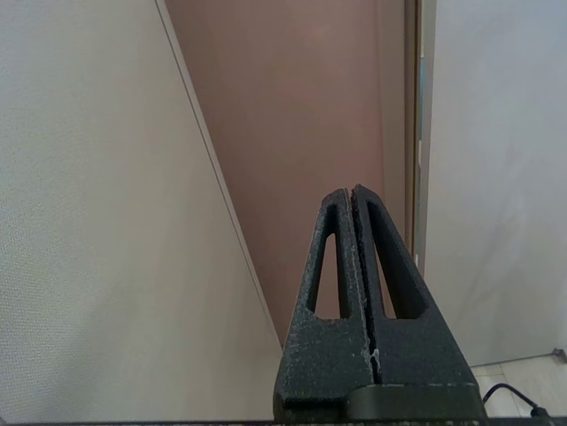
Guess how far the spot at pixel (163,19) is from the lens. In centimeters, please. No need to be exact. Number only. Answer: 44
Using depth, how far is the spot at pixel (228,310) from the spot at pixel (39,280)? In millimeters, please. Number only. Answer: 321
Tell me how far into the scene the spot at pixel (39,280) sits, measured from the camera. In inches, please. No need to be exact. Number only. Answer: 9
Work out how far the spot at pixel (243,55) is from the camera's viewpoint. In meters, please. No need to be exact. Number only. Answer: 0.56
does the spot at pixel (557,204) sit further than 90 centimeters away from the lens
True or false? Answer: False.
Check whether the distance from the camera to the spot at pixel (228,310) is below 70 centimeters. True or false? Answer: True.
